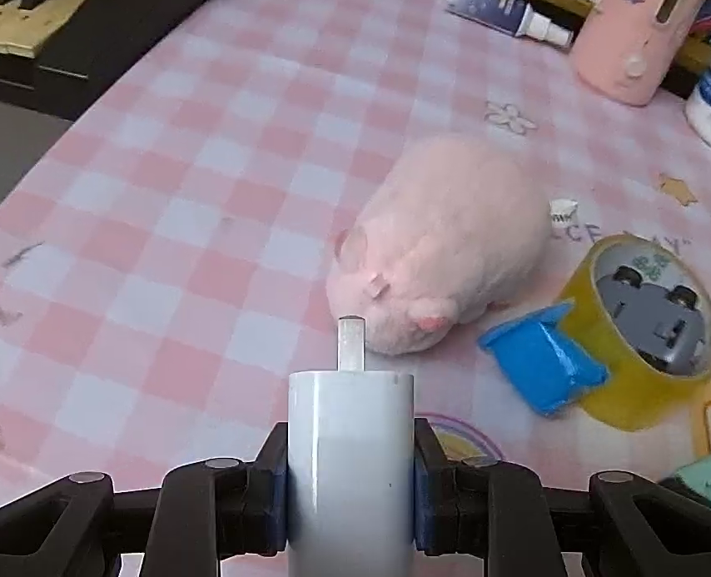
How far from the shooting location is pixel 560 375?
252 millimetres

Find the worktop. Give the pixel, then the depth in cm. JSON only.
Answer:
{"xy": [189, 178], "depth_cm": 31.1}

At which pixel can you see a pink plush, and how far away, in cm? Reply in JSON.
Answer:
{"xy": [447, 245], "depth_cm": 23.2}

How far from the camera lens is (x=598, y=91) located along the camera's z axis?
19.69 inches

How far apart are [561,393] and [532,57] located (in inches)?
14.17

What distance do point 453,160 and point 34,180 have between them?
208 mm

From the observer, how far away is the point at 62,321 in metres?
0.241

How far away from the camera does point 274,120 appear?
359 millimetres

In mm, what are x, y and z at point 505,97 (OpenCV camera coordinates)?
(113, -143, 444)

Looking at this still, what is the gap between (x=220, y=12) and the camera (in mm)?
433

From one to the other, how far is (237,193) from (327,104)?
10.6 cm

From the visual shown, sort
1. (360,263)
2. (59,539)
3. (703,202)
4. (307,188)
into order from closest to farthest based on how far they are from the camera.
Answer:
1. (59,539)
2. (360,263)
3. (307,188)
4. (703,202)

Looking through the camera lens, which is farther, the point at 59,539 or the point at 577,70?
the point at 577,70

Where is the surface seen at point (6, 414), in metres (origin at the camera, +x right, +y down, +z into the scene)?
(-0.134, 0.048, 0.209)

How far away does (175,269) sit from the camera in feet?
0.896

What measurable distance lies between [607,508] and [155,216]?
0.256 meters

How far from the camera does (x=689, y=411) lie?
291mm

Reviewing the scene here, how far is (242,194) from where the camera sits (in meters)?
0.313

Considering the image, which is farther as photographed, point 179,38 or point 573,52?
point 573,52
